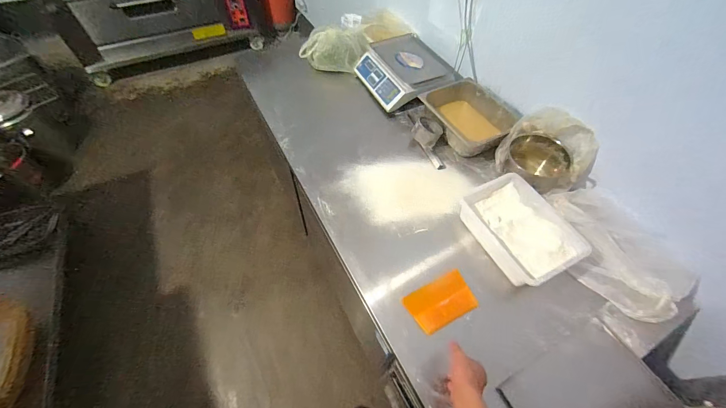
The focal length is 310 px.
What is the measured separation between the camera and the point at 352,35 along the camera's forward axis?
1409 millimetres

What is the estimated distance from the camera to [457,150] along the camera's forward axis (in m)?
1.12

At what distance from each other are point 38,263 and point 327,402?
150.4cm

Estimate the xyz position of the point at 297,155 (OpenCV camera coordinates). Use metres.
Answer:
(-0.241, -0.177, 1.126)

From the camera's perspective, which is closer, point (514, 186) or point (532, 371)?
point (532, 371)

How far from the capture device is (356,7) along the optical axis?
2.05 meters

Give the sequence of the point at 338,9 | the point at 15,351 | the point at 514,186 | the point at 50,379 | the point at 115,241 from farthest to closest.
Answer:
the point at 338,9
the point at 115,241
the point at 50,379
the point at 15,351
the point at 514,186

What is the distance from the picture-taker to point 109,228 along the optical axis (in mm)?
1712

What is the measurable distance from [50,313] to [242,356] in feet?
2.67

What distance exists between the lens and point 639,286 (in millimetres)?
857

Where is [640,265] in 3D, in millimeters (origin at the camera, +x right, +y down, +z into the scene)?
(898, 200, 988)

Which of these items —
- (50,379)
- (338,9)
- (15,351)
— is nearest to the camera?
(15,351)

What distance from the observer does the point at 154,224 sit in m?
1.85

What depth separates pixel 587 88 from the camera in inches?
40.81

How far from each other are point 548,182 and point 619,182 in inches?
8.73

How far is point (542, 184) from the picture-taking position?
1071 mm

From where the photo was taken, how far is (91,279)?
63.29 inches

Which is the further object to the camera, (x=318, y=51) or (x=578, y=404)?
(x=318, y=51)

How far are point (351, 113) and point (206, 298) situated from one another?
1243mm

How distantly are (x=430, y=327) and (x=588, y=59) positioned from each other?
99.2 centimetres

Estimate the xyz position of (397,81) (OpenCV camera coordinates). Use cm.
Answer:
(14.0, -50.1, 124.7)

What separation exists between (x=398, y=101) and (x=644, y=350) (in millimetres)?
1066

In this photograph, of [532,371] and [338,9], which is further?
[338,9]
